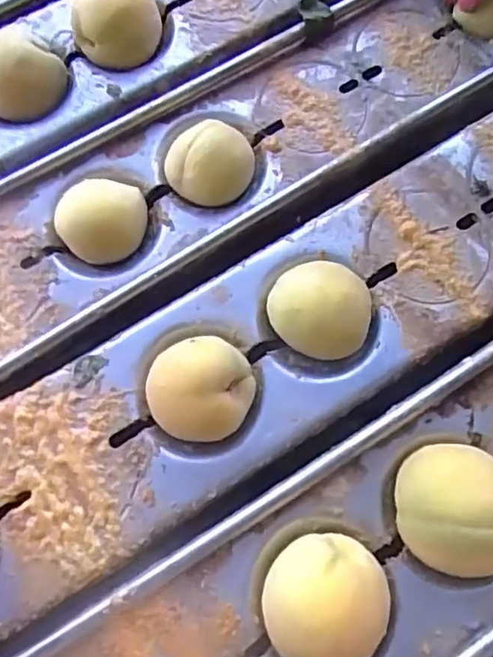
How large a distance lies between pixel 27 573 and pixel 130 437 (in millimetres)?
94

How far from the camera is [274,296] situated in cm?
38.9

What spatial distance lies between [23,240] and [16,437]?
0.139 meters

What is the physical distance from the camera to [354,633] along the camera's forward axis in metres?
0.334

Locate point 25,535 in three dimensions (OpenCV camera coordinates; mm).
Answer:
(-132, 121, 378)

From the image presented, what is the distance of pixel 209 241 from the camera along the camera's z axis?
0.412 meters

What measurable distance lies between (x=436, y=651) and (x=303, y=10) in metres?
0.449

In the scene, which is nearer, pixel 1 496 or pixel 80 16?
pixel 1 496

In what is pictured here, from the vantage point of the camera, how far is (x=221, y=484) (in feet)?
1.259

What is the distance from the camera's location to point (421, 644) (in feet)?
1.181

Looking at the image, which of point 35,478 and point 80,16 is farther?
point 80,16

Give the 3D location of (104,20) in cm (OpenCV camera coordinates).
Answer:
(-11.2, -24.3, 43.7)

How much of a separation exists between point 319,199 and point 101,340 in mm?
183

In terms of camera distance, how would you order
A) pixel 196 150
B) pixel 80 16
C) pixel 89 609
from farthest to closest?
pixel 80 16 → pixel 196 150 → pixel 89 609

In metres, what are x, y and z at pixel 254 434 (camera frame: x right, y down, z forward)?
(0.006, 0.066, 0.393)

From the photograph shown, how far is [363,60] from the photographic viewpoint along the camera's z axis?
45.4 cm

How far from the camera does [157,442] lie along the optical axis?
39.2 cm

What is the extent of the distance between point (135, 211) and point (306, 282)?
13.2 cm

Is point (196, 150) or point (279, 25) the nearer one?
point (196, 150)

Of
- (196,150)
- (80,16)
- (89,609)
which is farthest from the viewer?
(80,16)

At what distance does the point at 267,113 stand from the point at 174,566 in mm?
322

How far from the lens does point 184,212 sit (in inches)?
17.18

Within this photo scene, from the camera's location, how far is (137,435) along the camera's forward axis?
0.392 metres
